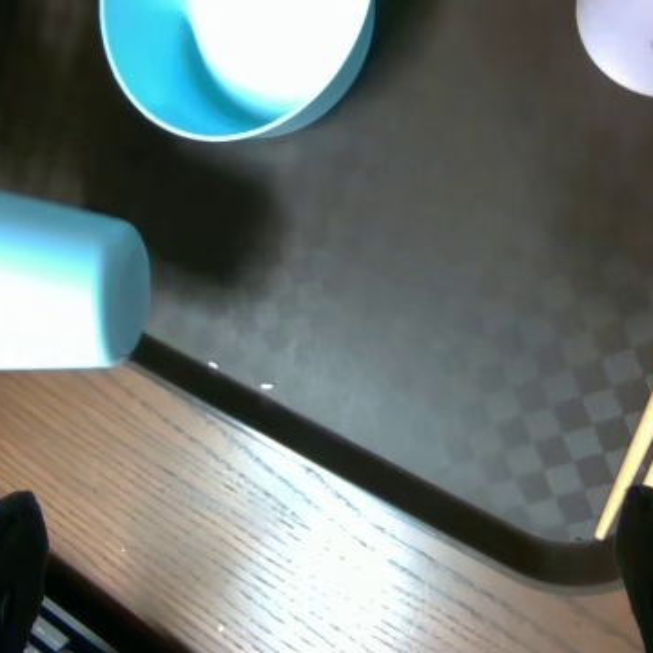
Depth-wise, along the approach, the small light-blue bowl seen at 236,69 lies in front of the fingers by 230 mm.
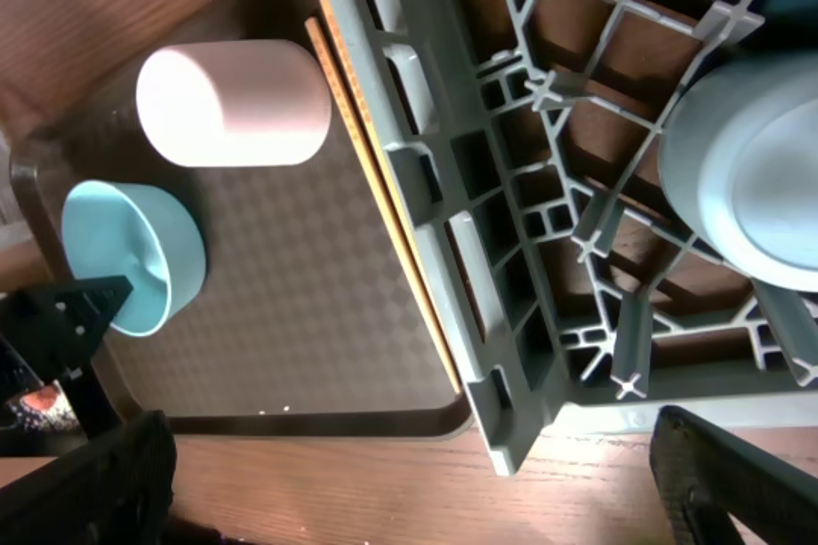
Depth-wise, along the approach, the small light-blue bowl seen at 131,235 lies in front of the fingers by 305 mm.
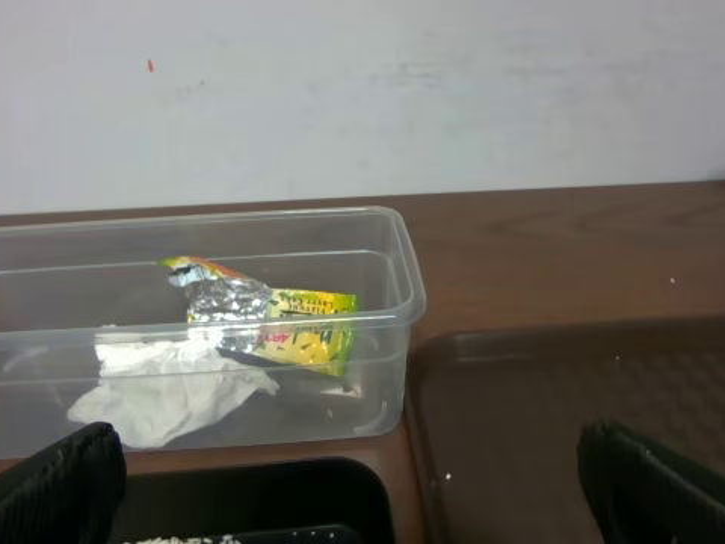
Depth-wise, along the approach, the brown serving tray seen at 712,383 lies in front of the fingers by 188 mm.
